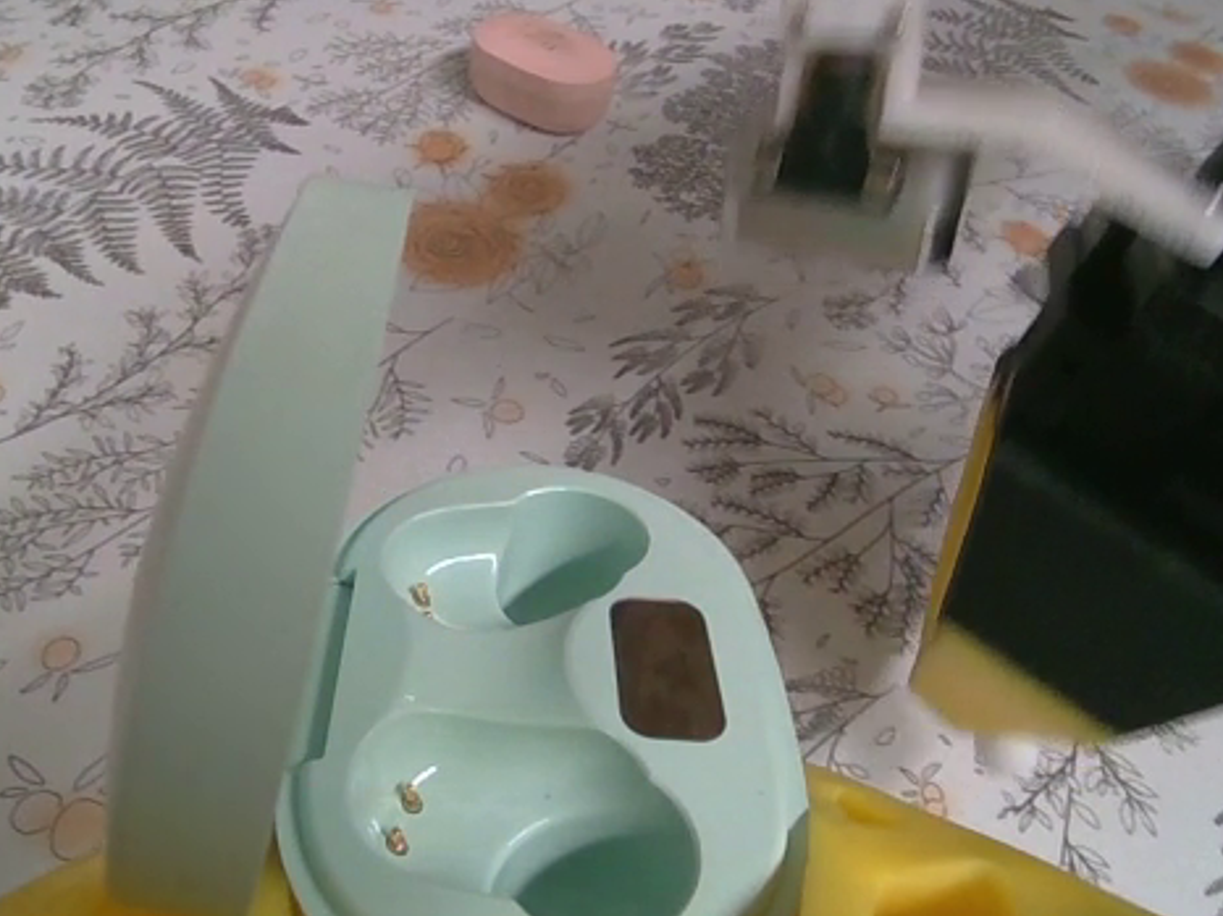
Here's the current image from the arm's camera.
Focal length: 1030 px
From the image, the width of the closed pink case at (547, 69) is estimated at 5.6 cm.
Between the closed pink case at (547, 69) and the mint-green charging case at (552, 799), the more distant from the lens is the closed pink case.
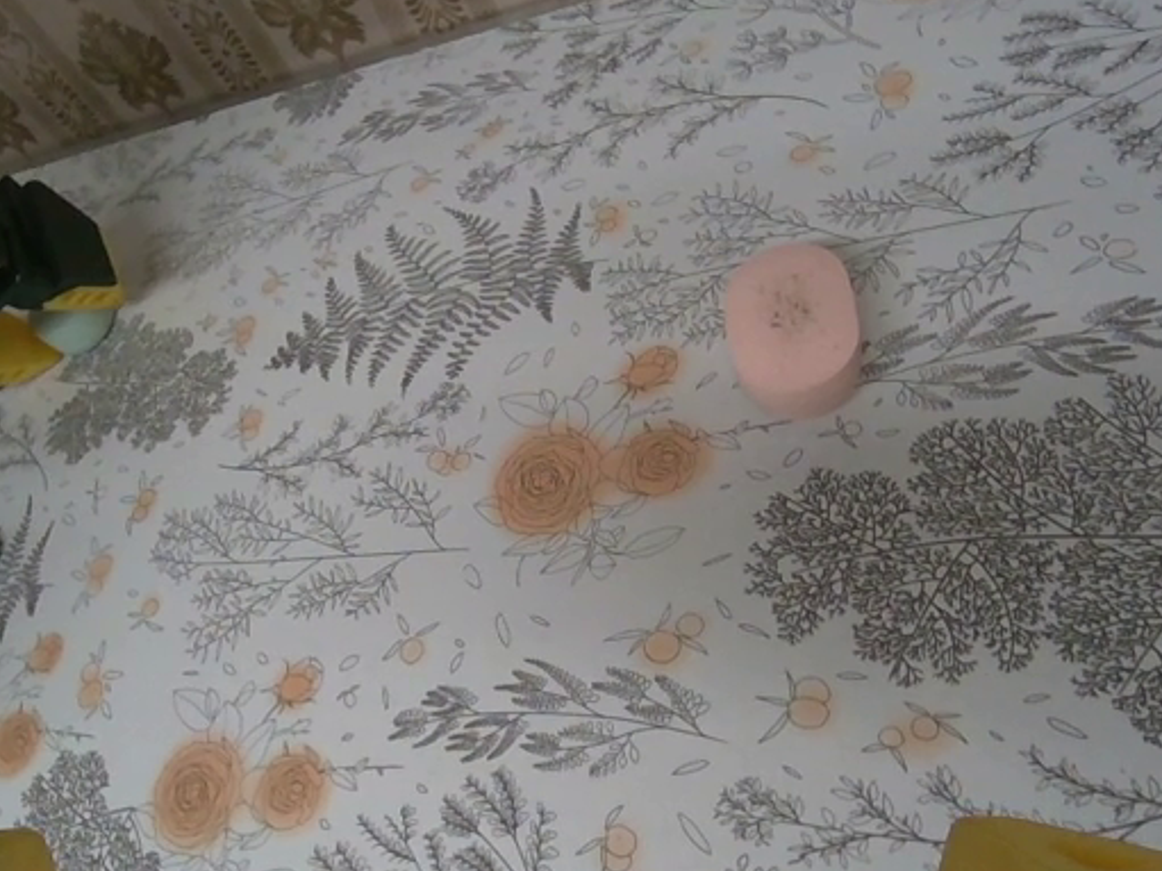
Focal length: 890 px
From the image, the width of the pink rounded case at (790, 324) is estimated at 4.0 cm.
